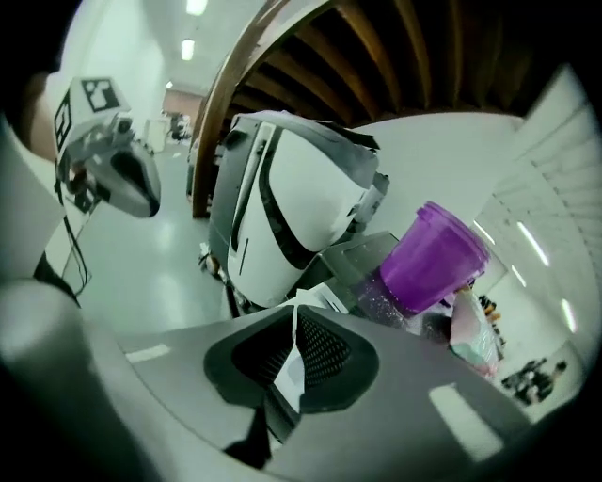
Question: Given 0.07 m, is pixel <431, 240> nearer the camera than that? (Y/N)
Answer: N

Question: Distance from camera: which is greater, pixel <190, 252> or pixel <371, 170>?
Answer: pixel <190, 252>

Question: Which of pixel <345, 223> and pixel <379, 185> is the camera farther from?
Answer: pixel <379, 185>

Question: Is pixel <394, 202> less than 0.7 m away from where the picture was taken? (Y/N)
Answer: N

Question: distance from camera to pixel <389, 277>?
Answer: 0.237 m

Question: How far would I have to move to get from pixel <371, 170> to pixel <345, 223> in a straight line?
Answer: 0.241 m

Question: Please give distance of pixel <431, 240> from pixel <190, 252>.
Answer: 1.458 m

